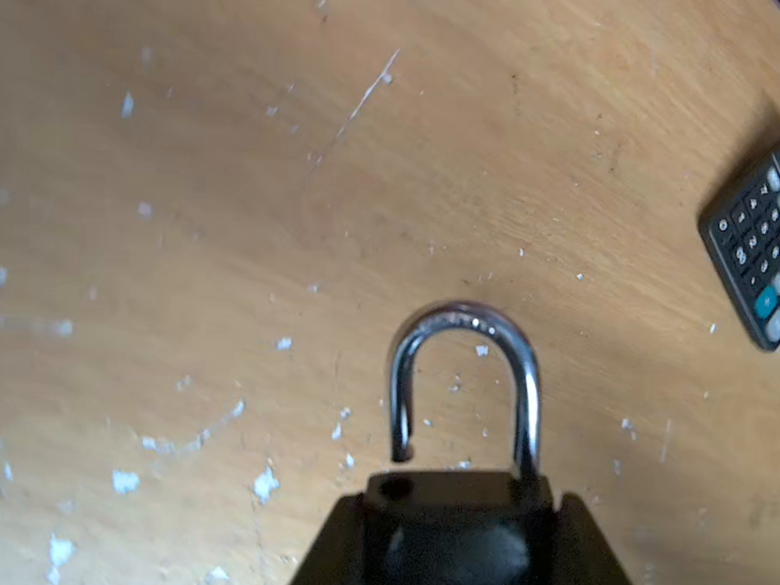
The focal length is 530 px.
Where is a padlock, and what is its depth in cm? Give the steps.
Position in the image: (455, 529)
Endpoints: (367, 486), (548, 486)
Apparent size = 548 - 367 = 181 px
Actual size ≈ 2.9 cm
Distance from the camera = focal length × actual size / apparent size = 530 × 2.9 / 181 = 8.5 cm
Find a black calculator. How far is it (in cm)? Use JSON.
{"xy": [779, 229], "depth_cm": 41.5}
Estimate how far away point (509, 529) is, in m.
0.078
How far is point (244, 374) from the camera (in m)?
0.216
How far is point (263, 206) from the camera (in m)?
0.228
